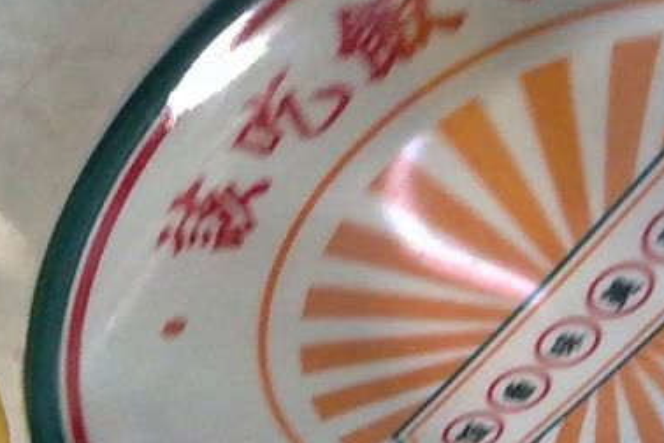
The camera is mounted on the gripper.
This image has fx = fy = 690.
Prompt: Check whether the plate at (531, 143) lies right of the TCP. (yes/no)
Response: Yes

Prompt: Give me the depth of the plate. Measure in millimeters.
Response: Around 95 millimetres

